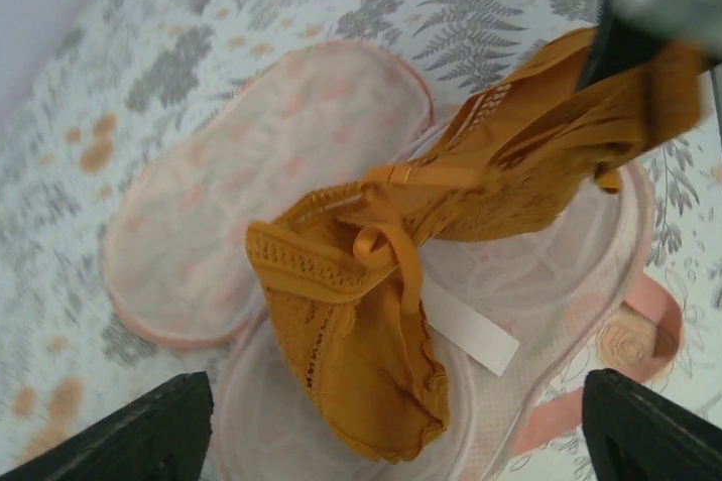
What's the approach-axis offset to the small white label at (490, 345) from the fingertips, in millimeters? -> About 133 mm.
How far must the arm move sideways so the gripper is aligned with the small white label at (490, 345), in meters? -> Right 0.057 m.
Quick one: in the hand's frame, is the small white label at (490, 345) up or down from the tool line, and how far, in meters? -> Down 0.092 m.
